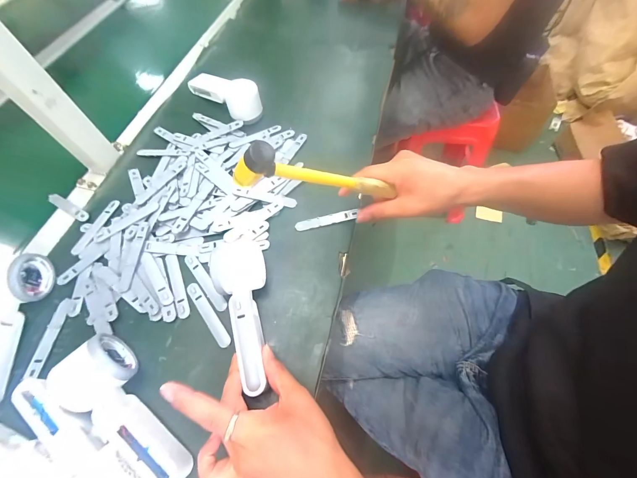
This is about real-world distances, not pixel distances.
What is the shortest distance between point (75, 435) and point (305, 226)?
32.0cm

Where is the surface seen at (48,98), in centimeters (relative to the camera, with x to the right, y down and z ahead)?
(-34.0, -17.6, 35.8)

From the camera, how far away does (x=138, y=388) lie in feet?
1.016

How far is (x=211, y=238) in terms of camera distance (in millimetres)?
394

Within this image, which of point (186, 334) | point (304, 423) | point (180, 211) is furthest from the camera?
point (180, 211)

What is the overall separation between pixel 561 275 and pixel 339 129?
117.3 centimetres

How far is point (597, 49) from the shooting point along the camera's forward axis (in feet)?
4.409

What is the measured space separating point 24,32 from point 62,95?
969mm

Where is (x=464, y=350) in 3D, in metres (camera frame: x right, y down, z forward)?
(0.212, 0.162, 0.415)

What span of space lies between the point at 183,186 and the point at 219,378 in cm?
27.4

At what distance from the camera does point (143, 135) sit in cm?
50.1

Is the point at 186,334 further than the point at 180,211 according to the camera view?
No

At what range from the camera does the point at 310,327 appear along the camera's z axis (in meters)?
0.339

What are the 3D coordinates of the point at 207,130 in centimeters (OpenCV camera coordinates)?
(-19.6, -19.0, 50.0)

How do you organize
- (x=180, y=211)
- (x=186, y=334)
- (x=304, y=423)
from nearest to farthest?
(x=304, y=423)
(x=186, y=334)
(x=180, y=211)

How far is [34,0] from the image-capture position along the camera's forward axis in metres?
0.906

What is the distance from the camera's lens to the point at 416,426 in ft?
1.231

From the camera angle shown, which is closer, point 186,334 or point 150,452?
point 150,452

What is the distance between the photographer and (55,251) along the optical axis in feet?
1.281

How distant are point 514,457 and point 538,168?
0.357m

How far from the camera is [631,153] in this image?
0.976ft

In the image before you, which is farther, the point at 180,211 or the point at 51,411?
the point at 180,211

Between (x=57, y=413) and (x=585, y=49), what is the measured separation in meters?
2.109
